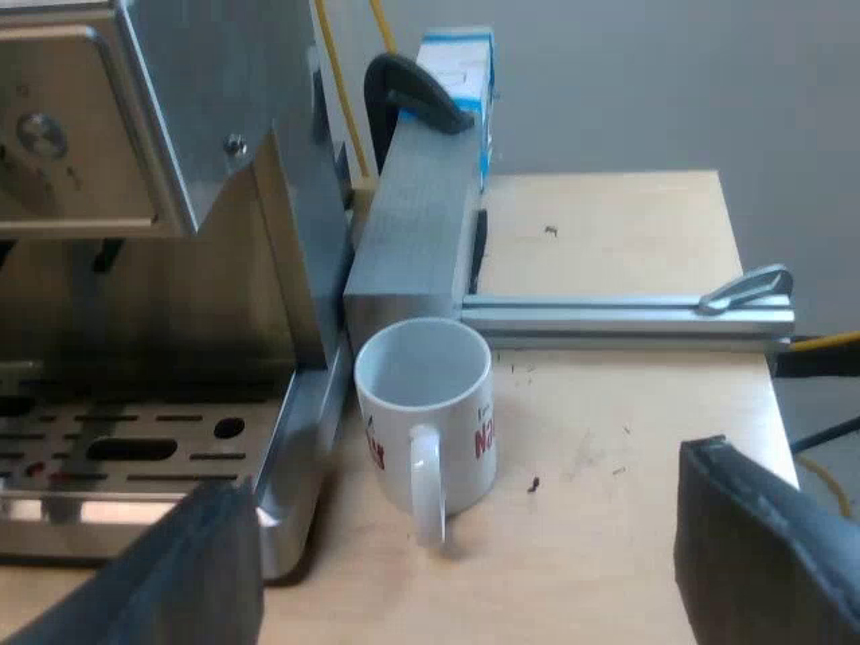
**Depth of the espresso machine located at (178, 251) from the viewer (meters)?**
0.497 m

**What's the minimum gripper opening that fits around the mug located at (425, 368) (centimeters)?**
7.6 cm

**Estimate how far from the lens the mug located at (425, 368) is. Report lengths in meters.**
0.531 m

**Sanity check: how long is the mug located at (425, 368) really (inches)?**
5.5 in

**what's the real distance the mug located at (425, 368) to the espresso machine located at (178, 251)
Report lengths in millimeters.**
168 mm

